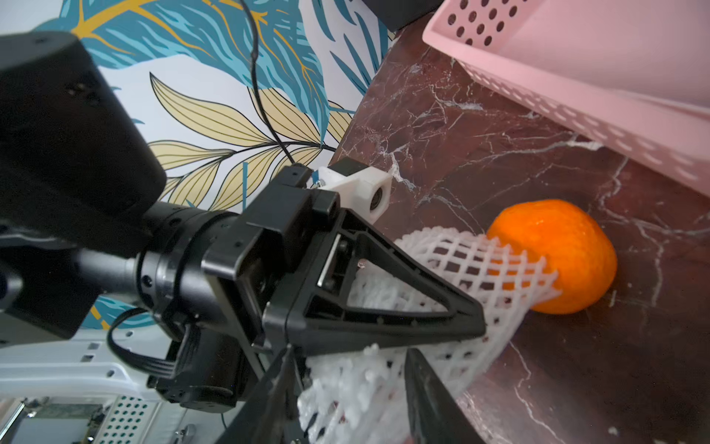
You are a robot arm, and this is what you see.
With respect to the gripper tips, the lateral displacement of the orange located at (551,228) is 11.3 centimetres to the right.
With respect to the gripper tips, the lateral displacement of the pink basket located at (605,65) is 19.0 centimetres to the right.
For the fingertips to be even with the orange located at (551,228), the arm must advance 6.1 centimetres.
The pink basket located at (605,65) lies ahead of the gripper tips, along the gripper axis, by 15.2 centimetres.
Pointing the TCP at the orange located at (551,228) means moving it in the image up.
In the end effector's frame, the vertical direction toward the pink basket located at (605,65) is up.
